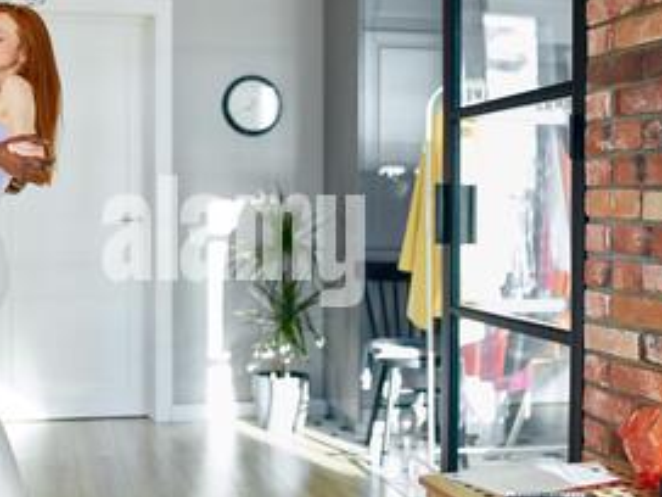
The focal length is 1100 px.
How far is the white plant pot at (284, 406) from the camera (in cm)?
475.8
